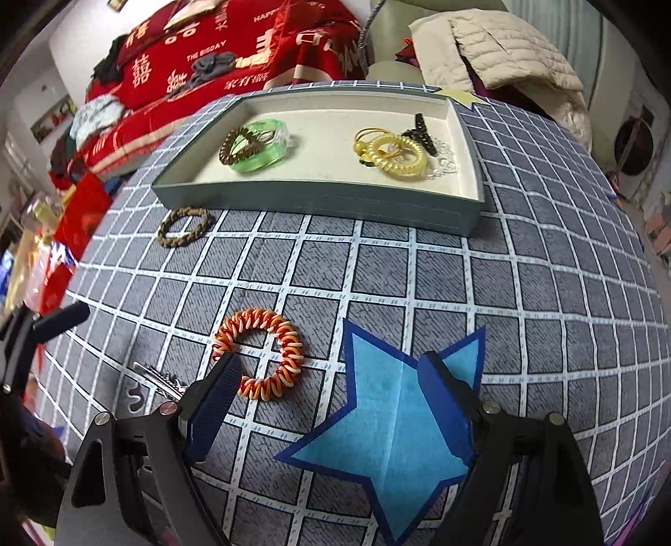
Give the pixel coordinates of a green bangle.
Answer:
(272, 153)

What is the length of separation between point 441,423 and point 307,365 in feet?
0.261

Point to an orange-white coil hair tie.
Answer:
(257,353)

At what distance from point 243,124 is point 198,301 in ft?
0.899

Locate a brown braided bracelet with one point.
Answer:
(183, 227)

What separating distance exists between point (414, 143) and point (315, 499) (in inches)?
10.84

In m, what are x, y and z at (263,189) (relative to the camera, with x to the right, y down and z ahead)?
(-0.047, -0.071, 0.176)

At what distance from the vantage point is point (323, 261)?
17.0cm

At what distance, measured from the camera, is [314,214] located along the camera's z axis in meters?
0.191

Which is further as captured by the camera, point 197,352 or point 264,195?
point 264,195

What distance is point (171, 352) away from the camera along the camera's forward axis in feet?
0.496

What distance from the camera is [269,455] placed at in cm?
11.6

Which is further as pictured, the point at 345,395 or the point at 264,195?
the point at 264,195

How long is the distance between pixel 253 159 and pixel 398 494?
0.912ft

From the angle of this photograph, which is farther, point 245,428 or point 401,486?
point 245,428

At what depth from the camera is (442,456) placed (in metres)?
0.104

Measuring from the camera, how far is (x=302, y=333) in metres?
0.148

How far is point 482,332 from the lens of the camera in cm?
13.3

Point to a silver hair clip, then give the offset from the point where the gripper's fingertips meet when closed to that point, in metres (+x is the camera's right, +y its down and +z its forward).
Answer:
(161, 380), offset (-0.116, 0.028, 0.012)

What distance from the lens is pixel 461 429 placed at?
0.066m

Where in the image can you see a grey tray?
[319, 199]

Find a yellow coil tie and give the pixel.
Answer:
(396,157)

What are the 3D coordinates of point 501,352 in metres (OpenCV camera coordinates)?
(0.103, 0.039, 0.125)
